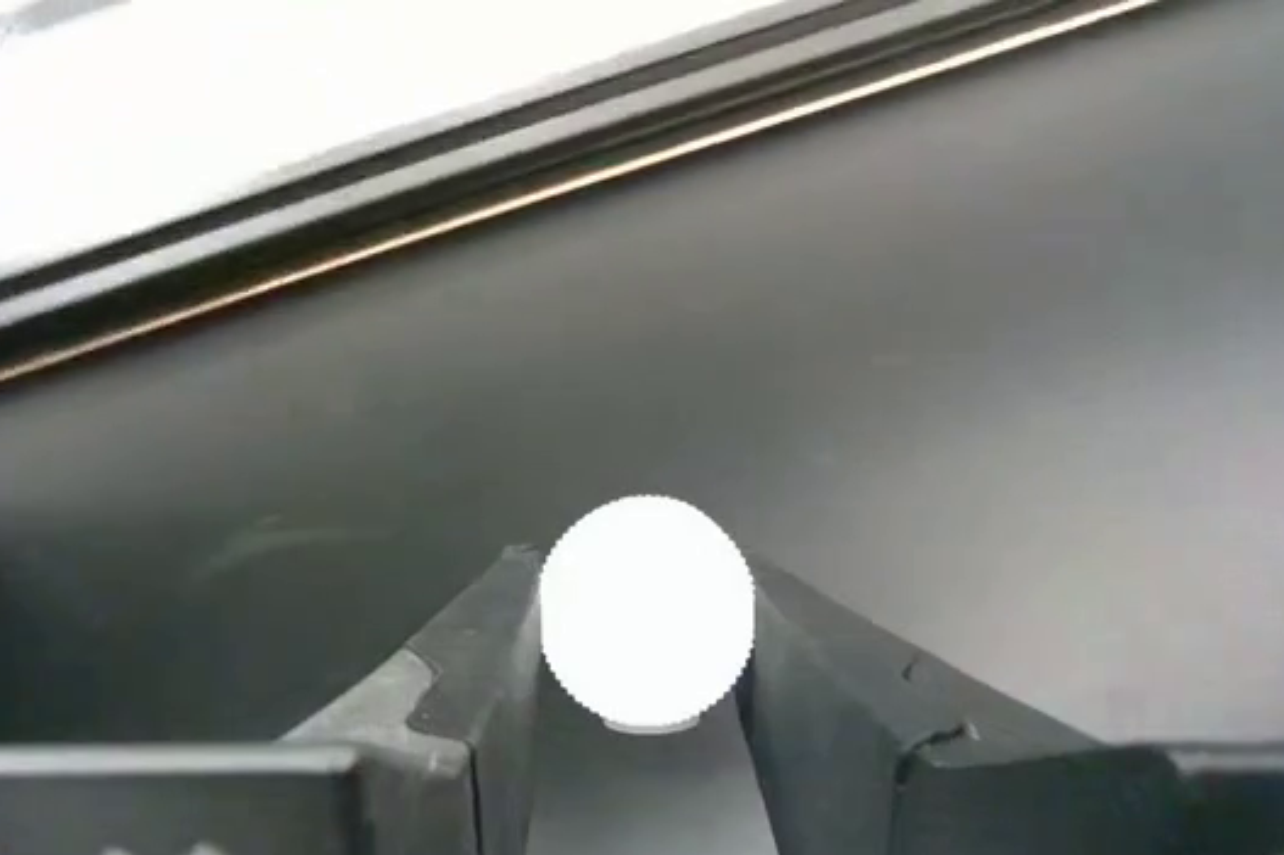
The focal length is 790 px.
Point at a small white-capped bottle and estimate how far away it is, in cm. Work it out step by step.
Location: (649, 617)
Endpoints: (646, 495), (646, 734)
Span in the image = 734 - 495 = 239 px
Actual span ≈ 3.0 cm
Depth = focal length * actual span / span in the image = 790 * 3.0 / 239 = 9.9 cm
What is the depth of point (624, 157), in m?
0.214
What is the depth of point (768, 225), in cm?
20.6
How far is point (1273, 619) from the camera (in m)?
0.175
